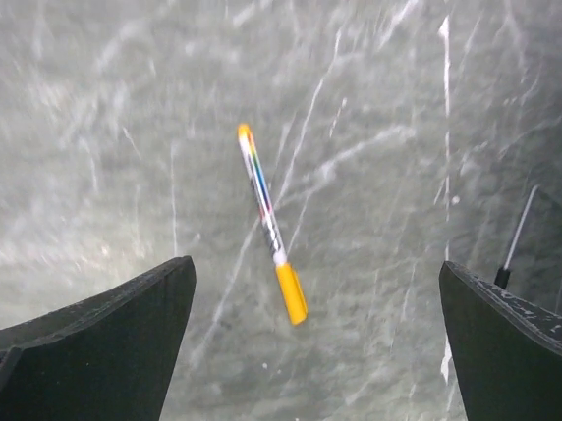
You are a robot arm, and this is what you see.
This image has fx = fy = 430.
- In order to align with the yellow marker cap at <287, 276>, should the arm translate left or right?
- Easy: left.
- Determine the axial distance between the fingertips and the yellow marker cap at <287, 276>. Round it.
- 8 centimeters.
